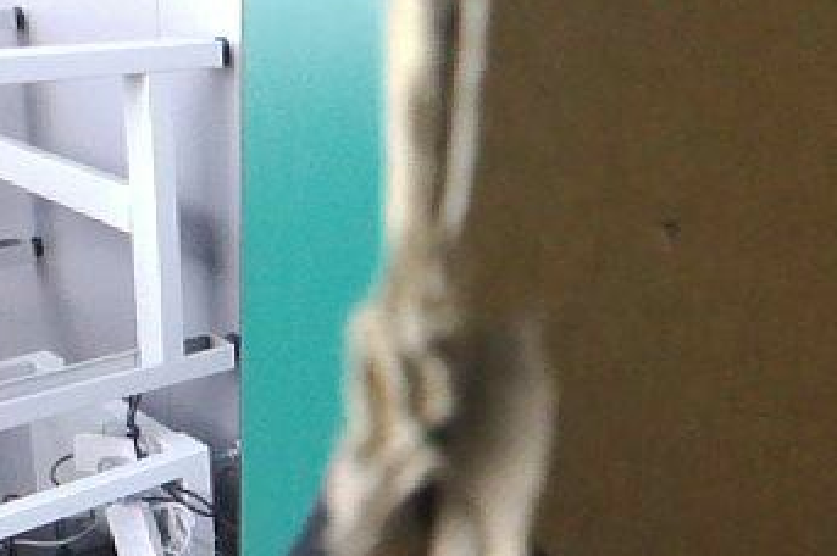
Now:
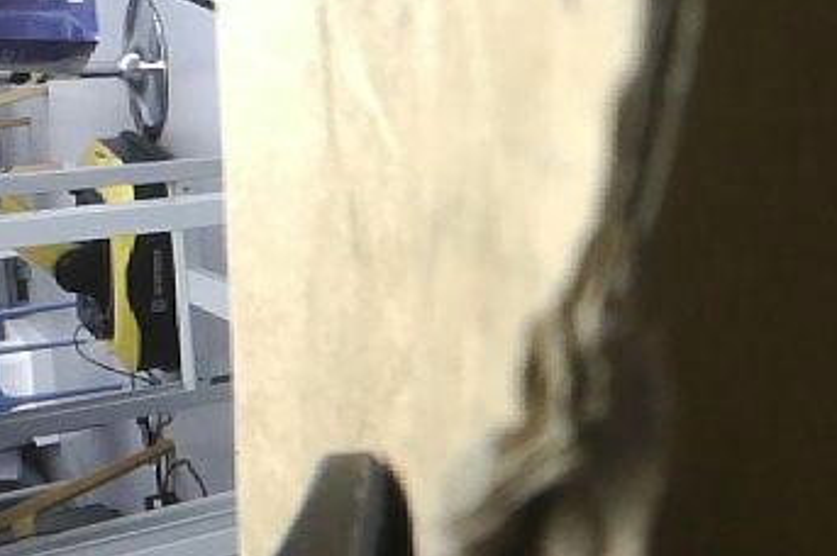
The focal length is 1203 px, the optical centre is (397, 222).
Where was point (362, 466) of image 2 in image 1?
on the gripper
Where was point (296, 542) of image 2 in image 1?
on the gripper
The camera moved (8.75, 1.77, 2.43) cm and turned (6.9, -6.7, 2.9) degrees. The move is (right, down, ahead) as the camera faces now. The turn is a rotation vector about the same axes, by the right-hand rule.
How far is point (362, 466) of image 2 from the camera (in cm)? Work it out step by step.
Same point in image 1: it moves with the camera, so can't triangulate
Depth by eye ≈ 11.2 cm
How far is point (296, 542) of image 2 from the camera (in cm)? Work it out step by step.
Same point in image 1: it moves with the camera, so can't triangulate
Depth by eye ≈ 9.7 cm
